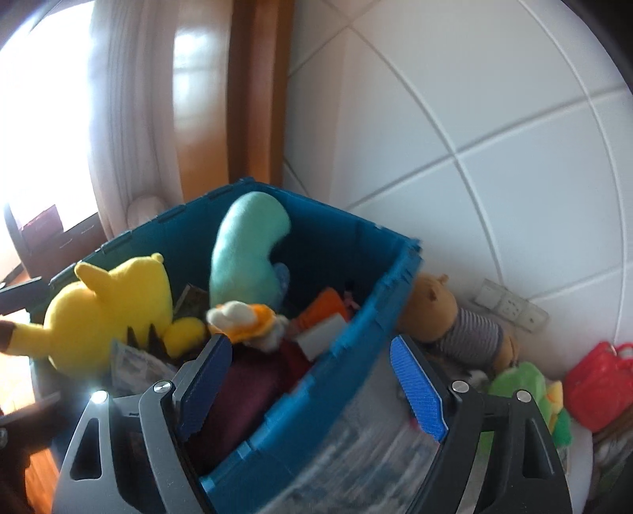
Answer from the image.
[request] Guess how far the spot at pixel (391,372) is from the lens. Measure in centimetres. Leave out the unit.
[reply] 49.7
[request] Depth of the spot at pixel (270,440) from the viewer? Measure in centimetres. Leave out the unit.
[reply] 14.0
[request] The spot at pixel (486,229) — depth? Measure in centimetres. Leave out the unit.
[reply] 45.5
